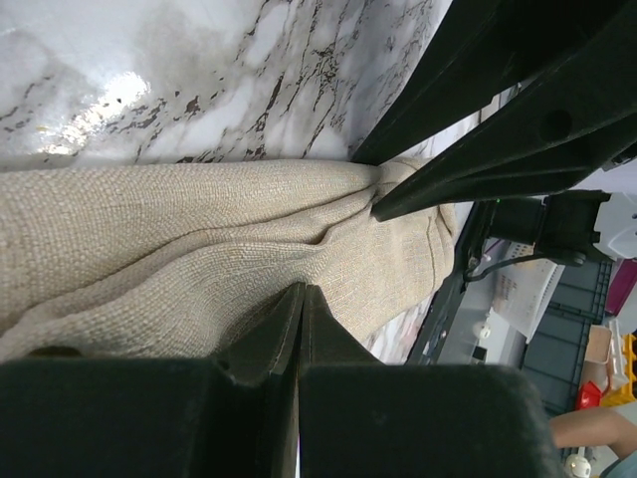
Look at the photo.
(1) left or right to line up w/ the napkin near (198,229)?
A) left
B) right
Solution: A)
